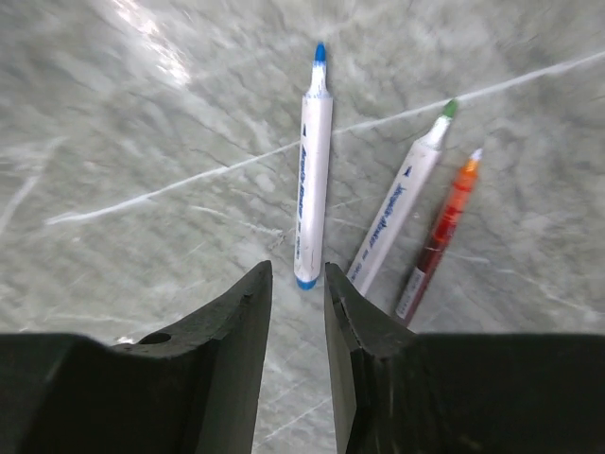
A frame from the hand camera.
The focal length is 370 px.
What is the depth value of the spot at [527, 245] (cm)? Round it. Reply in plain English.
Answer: It's 18 centimetres away.
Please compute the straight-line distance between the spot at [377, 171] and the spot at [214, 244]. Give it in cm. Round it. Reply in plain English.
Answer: That's roughly 9 centimetres.
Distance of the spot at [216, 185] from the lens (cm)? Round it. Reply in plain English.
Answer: 18 centimetres.
